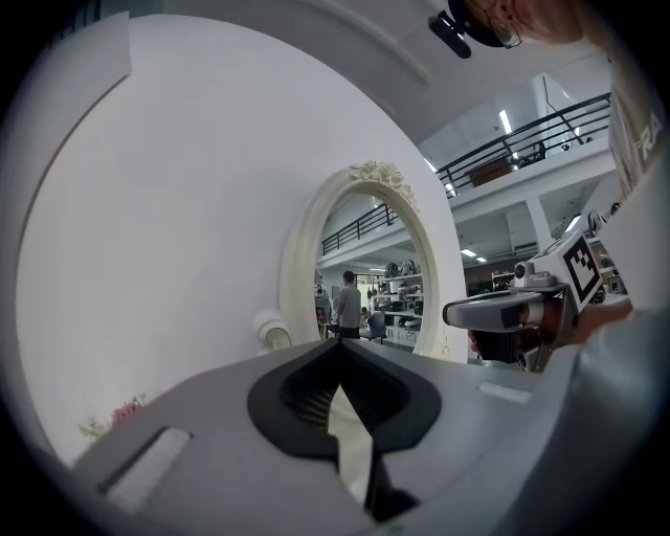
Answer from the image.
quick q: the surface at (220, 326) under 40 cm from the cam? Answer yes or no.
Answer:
yes
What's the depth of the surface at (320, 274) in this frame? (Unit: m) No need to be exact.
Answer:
0.29 m
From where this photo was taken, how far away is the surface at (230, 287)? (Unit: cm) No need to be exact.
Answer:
21 cm
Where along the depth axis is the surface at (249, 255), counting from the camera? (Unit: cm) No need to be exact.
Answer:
23 cm
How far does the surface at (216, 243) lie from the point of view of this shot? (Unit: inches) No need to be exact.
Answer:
8 in
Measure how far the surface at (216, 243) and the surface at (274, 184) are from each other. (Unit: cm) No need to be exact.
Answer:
15 cm
